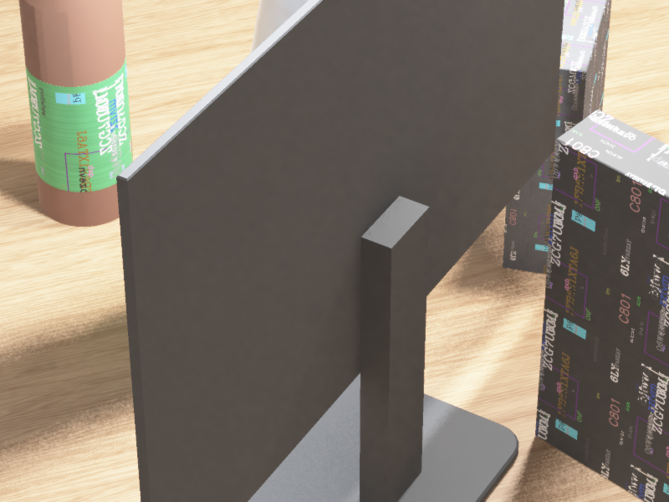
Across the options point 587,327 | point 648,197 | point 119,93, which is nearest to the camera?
point 648,197

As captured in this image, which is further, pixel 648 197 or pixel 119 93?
pixel 119 93

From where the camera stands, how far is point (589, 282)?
1833 millimetres

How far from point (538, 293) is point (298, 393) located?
439 millimetres

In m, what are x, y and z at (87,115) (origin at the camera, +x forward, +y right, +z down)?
(2.105, -0.215, -0.118)

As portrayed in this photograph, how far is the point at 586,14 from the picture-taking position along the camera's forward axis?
2.048 m

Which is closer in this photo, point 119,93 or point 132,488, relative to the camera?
point 132,488

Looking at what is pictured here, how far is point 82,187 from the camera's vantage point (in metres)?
2.154

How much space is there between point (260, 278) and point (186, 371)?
0.299 ft

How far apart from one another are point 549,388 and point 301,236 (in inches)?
14.39

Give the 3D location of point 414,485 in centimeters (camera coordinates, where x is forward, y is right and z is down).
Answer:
(191.6, 6.3, 18.6)

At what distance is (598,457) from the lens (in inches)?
75.95

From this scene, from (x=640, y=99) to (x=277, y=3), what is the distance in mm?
581

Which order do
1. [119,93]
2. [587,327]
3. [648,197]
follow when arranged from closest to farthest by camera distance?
[648,197] < [587,327] < [119,93]

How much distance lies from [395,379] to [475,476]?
0.156 metres

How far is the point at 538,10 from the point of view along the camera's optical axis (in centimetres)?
188.9

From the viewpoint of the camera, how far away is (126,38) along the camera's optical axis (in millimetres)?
2411

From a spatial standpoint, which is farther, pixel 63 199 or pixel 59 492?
pixel 63 199

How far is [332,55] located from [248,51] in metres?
0.809

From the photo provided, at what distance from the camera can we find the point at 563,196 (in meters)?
1.806

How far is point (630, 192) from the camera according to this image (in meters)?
1.753

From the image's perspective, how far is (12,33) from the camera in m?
2.419

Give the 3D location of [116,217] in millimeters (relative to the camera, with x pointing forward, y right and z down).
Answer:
(2190, -197, -31)
